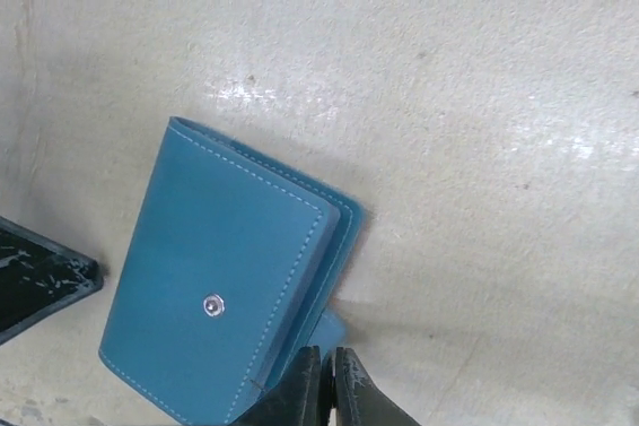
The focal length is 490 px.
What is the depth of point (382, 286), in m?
0.18
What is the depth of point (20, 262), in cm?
17.1
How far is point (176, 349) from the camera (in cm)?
18.7
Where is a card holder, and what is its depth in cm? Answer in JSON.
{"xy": [245, 228], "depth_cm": 16.8}
